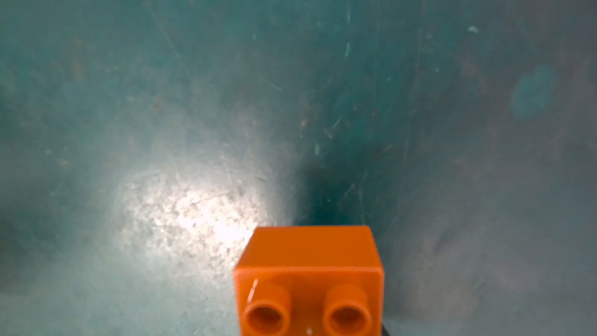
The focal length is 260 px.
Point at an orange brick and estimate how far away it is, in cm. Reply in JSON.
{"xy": [308, 274], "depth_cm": 5.7}
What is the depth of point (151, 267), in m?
0.106
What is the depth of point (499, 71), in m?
0.081
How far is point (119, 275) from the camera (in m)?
0.108
